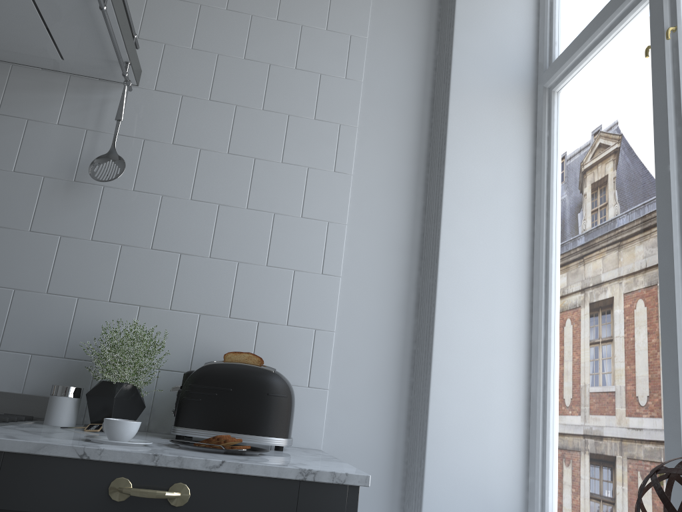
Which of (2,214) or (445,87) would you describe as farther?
(445,87)

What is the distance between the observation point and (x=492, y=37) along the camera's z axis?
1.99m

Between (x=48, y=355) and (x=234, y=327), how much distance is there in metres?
0.50

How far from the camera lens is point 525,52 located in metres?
1.99

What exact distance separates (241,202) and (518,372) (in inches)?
37.8

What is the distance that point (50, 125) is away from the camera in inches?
68.6

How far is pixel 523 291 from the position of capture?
1.78 metres

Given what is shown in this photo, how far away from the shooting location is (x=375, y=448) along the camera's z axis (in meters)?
1.68

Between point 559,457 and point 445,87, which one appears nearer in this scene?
point 559,457

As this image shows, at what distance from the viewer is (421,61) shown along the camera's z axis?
6.62 feet

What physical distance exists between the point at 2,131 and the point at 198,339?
2.74ft

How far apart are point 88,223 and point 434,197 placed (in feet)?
3.39

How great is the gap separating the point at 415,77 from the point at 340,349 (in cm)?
95

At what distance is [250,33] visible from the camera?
6.33ft

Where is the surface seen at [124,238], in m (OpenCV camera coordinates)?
(-0.62, -0.05, 1.70)

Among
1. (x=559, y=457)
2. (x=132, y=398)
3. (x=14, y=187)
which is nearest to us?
(x=132, y=398)

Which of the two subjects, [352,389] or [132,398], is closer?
[132,398]

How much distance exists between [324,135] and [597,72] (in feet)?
2.69

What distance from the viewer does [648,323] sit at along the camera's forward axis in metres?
1.30

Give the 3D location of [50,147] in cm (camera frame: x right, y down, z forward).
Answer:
(-85, -32, 173)

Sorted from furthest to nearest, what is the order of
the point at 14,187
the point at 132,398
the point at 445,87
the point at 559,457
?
1. the point at 445,87
2. the point at 14,187
3. the point at 559,457
4. the point at 132,398

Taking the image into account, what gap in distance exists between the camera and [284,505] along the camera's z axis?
3.36 ft

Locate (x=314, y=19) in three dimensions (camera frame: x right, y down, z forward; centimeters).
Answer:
(-9, -79, 198)
